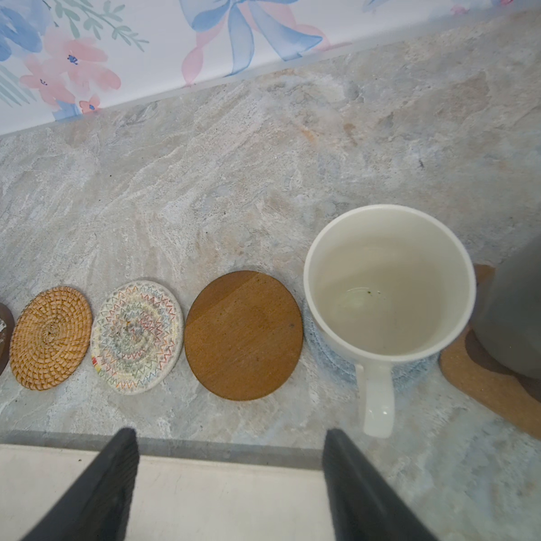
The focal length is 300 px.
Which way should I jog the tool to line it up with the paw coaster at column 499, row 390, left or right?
The paw coaster at column 499, row 390? right.

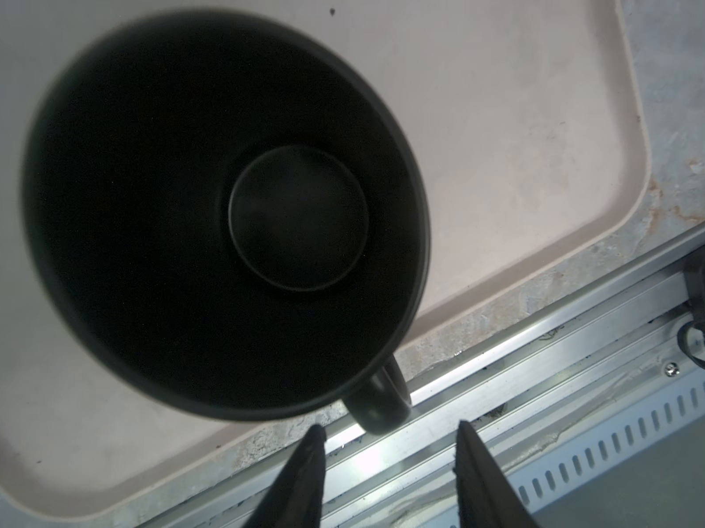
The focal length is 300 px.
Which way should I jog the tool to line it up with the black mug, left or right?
The black mug? left.

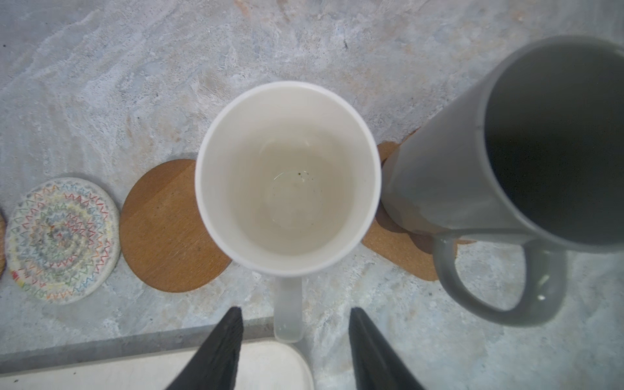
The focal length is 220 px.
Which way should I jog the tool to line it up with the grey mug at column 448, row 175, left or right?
The grey mug at column 448, row 175? right.

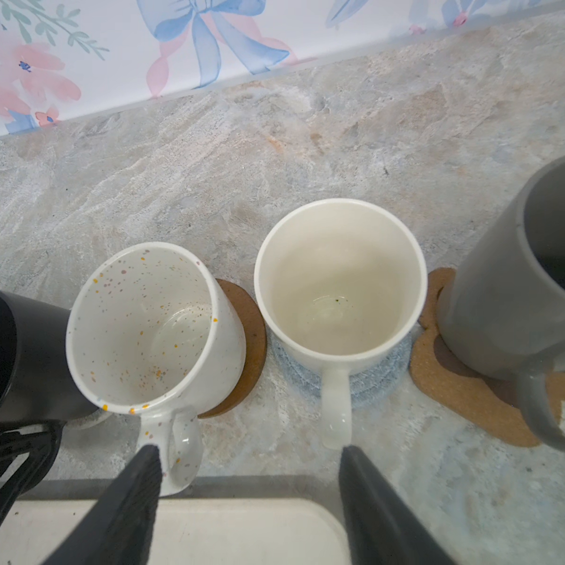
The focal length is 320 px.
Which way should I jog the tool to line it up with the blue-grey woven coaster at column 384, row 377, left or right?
The blue-grey woven coaster at column 384, row 377? right.

